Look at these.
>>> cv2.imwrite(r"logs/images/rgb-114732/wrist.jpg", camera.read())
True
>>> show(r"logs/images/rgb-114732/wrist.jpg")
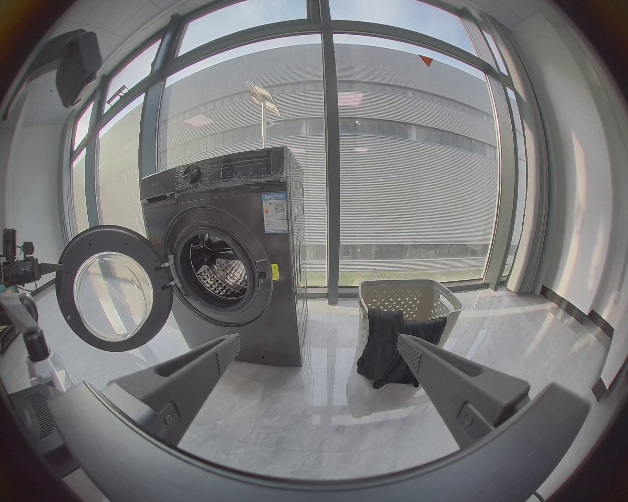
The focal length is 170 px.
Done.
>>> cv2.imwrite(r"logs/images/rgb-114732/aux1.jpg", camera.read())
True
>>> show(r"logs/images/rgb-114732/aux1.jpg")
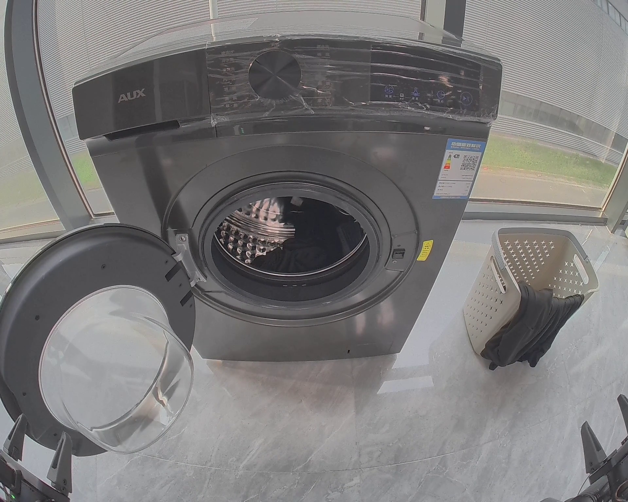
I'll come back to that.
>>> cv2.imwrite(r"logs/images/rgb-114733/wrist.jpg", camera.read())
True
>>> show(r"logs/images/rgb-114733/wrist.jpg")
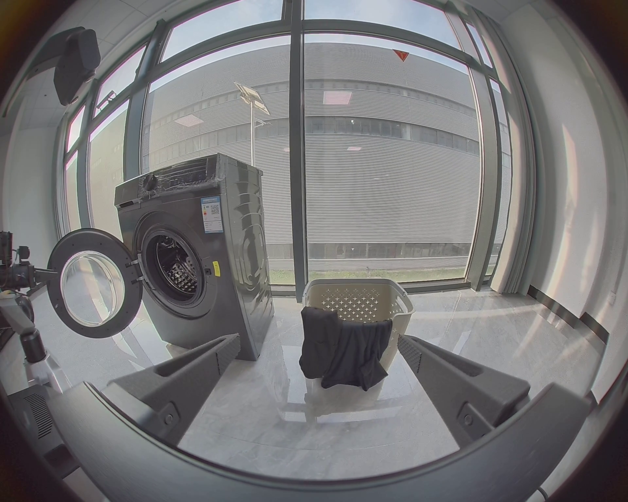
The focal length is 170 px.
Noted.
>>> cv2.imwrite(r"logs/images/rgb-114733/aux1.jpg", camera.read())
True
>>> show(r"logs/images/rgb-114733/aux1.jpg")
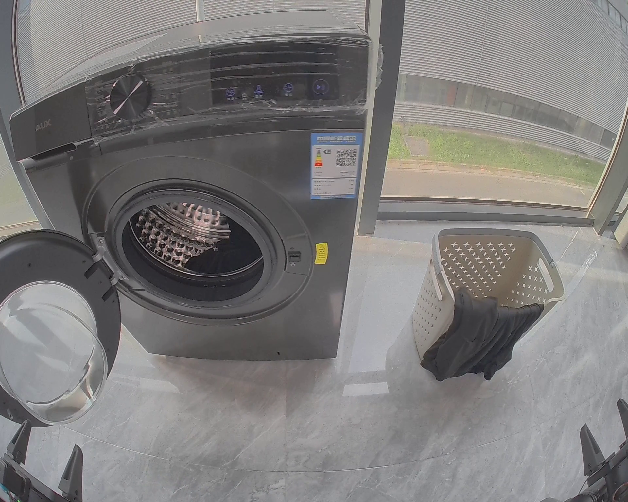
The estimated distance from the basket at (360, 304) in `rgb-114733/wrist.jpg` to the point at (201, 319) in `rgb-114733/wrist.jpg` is 69.8 centimeters.
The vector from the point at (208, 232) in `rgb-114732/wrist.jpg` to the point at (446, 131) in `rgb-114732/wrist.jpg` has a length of 152.6 centimeters.
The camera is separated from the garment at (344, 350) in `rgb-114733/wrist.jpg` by 48.3 centimeters.
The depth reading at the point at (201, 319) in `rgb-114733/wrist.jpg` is 59.2 centimeters.
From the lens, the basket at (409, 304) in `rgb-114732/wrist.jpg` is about 72.2 centimeters away.
